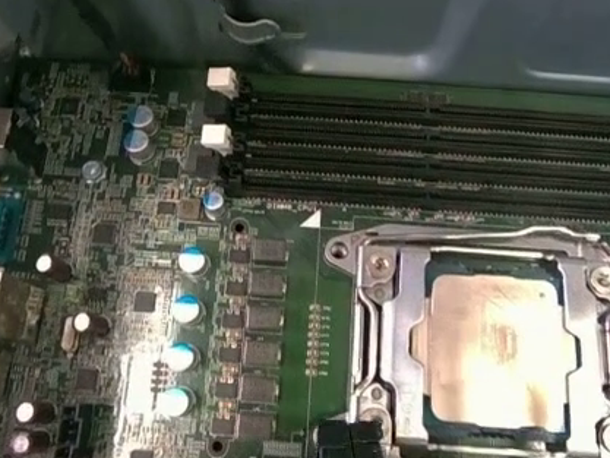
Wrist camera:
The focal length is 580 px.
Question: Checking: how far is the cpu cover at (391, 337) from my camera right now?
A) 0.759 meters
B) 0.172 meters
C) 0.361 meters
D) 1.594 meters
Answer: B

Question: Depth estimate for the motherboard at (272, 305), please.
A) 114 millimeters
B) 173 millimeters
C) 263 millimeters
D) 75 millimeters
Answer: B

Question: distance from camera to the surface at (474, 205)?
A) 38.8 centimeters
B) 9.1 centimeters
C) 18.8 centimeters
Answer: C

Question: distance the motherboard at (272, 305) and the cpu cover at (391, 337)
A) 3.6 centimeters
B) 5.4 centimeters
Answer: A

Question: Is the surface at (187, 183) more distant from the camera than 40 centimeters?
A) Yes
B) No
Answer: B

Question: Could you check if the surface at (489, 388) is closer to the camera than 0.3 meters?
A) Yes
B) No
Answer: A

